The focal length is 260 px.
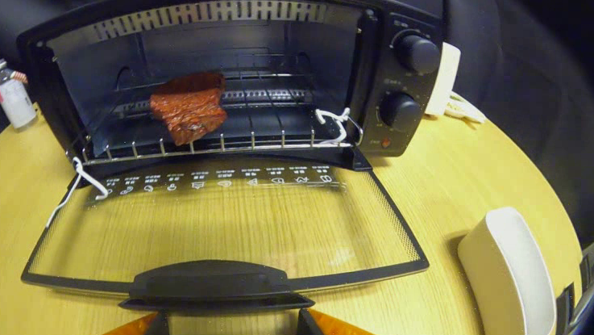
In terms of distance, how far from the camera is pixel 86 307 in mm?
117

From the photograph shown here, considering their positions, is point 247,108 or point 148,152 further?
point 247,108

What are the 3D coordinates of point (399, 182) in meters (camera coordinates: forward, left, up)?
(0.268, -0.110, -0.014)

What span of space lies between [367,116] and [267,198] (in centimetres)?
12.1

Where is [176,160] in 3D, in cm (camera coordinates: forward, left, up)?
(19.2, 9.4, 0.9)

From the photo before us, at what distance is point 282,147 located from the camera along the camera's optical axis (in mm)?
204

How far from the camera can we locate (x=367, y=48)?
18.1 centimetres

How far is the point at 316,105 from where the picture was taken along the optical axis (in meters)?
0.290

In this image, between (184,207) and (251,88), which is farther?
(251,88)

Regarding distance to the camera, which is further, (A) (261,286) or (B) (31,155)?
(B) (31,155)

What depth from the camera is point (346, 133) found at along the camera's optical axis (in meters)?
0.226

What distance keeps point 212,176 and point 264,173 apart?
0.050m

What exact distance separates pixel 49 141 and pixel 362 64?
43.5 cm

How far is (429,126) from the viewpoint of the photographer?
1.299ft

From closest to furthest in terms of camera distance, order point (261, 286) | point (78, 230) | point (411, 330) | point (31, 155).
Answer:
point (261, 286) < point (411, 330) < point (78, 230) < point (31, 155)

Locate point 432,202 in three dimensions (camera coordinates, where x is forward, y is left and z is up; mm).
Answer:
(253, -146, -34)

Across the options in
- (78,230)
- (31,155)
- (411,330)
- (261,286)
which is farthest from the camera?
(31,155)

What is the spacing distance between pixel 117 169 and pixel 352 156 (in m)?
0.193

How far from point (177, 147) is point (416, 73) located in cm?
20.8

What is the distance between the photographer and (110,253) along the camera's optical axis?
0.158m

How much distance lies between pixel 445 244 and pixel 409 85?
161 millimetres

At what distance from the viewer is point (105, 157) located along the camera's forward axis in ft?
0.566

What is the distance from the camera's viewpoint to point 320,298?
0.159m
